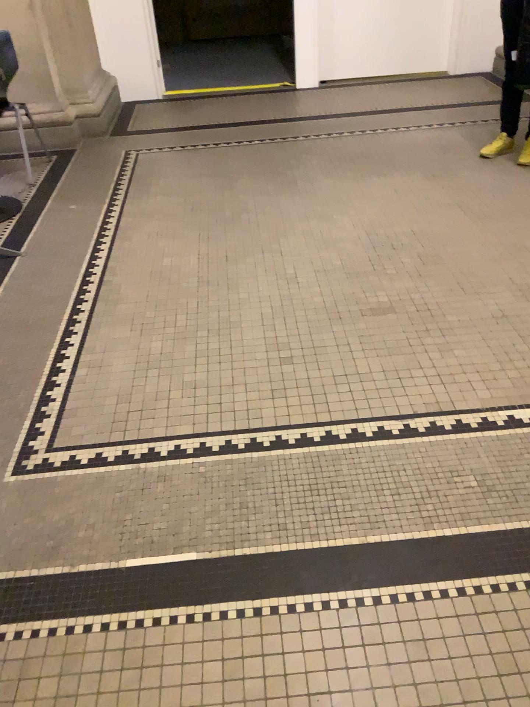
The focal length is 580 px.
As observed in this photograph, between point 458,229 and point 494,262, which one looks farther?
point 458,229

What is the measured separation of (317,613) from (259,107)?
4375mm

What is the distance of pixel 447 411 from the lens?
1823 mm

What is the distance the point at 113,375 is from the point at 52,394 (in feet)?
0.70

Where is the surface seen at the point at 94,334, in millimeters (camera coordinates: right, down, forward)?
(-670, -46, 2303)

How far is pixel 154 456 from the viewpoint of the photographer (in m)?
1.76

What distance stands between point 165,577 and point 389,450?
0.72 m

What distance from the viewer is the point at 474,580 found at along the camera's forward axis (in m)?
1.36

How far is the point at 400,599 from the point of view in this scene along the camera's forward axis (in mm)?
1329

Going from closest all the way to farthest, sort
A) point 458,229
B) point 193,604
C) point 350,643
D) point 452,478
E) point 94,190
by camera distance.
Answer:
point 350,643, point 193,604, point 452,478, point 458,229, point 94,190

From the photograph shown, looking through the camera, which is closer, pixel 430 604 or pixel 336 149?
pixel 430 604

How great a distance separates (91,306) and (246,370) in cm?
82

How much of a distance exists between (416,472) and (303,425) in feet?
1.22

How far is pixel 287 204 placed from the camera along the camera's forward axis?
3195mm

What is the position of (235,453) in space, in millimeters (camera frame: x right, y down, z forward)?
(-88, 321, 1754)

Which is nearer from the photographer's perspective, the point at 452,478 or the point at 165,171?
the point at 452,478

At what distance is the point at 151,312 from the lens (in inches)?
94.6

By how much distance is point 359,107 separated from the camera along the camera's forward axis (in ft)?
15.3

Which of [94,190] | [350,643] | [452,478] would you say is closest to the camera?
[350,643]

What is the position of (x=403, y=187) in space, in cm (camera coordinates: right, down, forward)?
(79, -89, 330)

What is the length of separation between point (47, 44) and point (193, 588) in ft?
13.0

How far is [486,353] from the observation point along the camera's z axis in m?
2.05

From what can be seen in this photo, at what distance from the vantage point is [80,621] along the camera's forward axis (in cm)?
134
